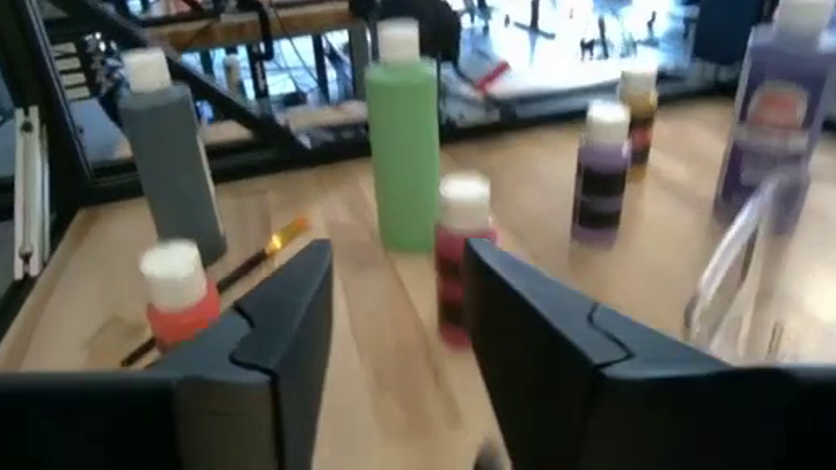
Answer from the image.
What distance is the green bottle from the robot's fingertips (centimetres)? 25.7
